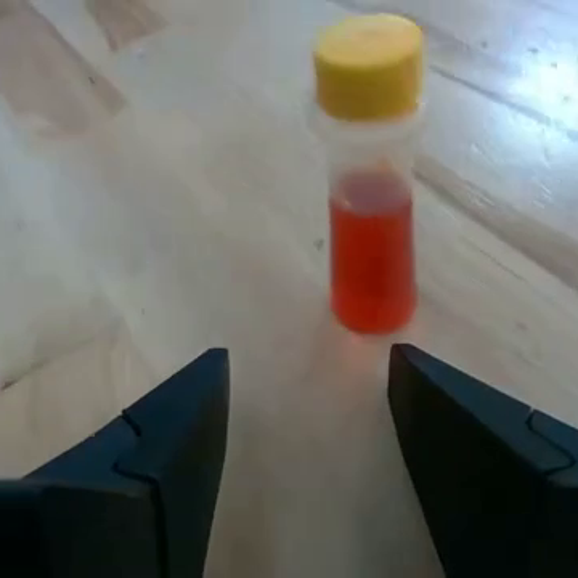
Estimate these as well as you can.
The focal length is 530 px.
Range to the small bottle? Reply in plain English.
It's roughly 6.1 cm from the lens.
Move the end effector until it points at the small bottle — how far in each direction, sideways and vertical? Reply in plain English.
Shift 0.1 cm to the right and 6.0 cm up.
